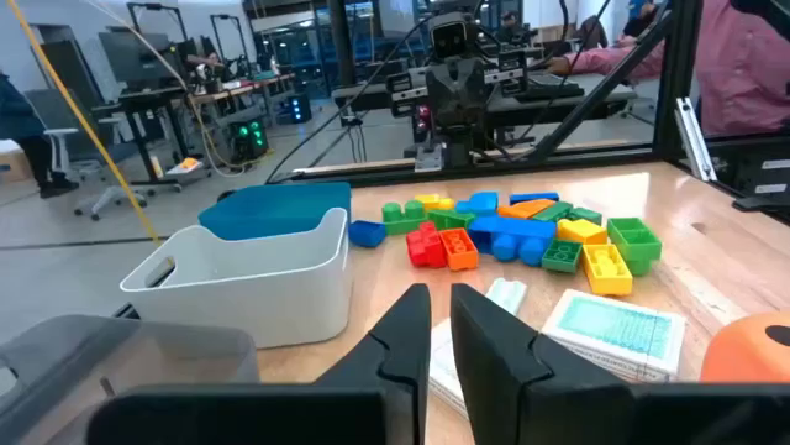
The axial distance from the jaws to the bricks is 0.340 metres.
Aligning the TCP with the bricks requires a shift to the right.
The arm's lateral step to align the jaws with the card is 0.157 metres to the right.
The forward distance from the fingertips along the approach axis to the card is 0.168 metres.
